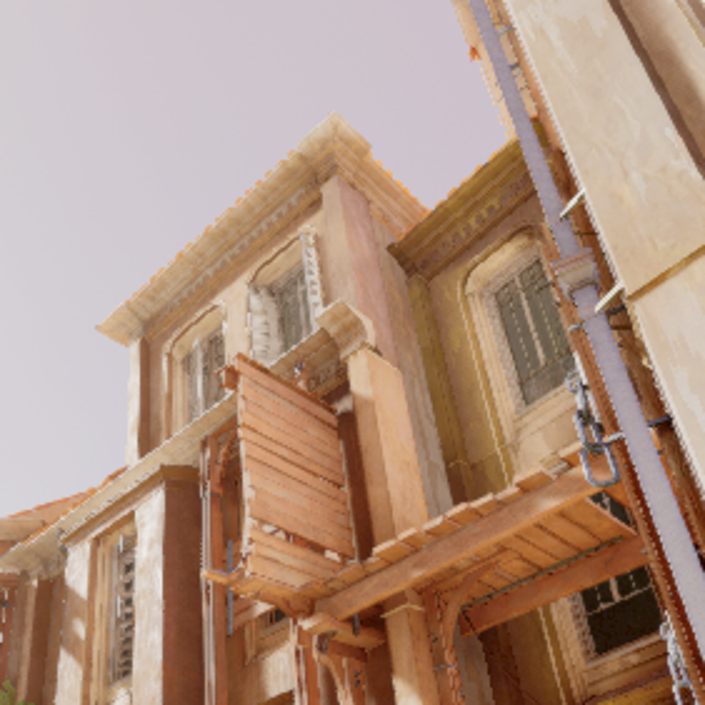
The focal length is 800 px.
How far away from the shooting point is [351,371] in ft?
36.8

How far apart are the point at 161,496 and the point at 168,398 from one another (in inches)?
102

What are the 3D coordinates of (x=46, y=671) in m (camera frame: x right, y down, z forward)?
(-5.42, 5.69, 13.72)

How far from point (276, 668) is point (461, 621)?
2.52m

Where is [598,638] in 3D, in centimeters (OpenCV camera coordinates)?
(306, 357, 928)

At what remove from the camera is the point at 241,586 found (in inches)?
328

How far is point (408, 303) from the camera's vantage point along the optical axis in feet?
45.2

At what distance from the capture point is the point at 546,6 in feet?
17.3

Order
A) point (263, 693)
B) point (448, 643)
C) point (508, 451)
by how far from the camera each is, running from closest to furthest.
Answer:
point (448, 643)
point (263, 693)
point (508, 451)

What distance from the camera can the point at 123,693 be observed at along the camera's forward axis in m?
11.4

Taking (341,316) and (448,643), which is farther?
(341,316)

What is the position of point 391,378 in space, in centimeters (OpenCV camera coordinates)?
(56, 45, 1135)

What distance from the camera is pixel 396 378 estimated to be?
452 inches

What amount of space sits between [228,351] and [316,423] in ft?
11.7

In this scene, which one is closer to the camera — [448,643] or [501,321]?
[448,643]

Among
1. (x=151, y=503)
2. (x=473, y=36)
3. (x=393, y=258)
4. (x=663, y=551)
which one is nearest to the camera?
(x=663, y=551)

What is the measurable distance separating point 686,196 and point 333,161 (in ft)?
34.8

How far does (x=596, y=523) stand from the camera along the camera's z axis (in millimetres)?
8168

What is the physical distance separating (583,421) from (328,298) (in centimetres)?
863

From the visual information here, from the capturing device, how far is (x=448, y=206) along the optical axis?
1370 centimetres

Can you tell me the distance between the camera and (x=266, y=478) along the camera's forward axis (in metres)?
9.44

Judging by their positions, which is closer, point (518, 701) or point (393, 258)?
point (518, 701)

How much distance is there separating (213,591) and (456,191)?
7.39 meters
